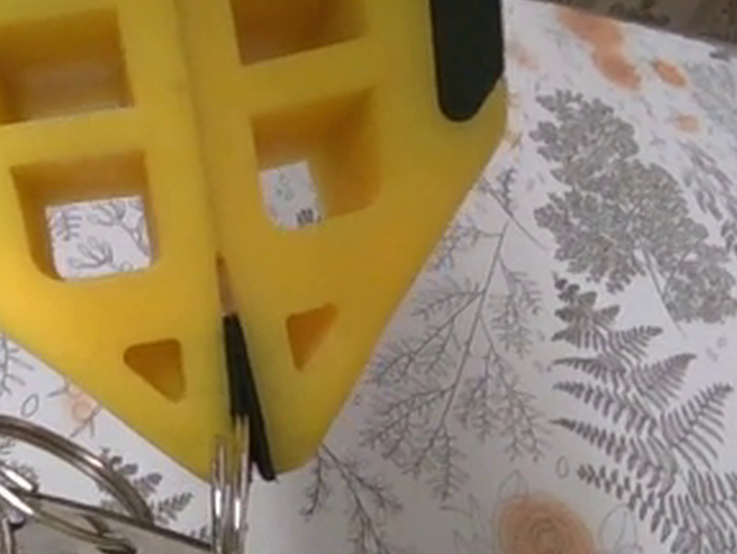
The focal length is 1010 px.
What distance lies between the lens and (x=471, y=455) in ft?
1.271

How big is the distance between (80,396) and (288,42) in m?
0.266

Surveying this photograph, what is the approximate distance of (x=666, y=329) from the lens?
0.478 m

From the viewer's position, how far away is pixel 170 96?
77mm

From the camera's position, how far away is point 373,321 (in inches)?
3.53

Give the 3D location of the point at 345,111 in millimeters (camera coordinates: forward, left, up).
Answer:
(88, 2, 14)

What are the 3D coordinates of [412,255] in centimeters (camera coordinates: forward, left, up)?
(8.9, -0.4, 0.2)

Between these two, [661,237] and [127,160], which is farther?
[661,237]

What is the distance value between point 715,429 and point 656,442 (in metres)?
0.034

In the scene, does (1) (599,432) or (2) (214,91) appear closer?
(2) (214,91)

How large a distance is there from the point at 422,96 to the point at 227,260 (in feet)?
0.069

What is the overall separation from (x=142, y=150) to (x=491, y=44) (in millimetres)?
30

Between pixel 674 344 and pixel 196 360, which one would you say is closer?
pixel 196 360

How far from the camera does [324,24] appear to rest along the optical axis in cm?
9.1

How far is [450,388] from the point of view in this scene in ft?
1.325

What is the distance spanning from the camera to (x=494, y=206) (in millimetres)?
485

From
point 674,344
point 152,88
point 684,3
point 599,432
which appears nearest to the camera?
point 152,88

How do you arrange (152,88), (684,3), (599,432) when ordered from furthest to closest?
1. (684,3)
2. (599,432)
3. (152,88)

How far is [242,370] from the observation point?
87 mm

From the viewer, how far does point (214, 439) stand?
0.088m

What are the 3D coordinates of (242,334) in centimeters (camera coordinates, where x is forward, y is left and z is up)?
(8.6, 1.1, -0.5)

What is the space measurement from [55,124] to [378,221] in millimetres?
28
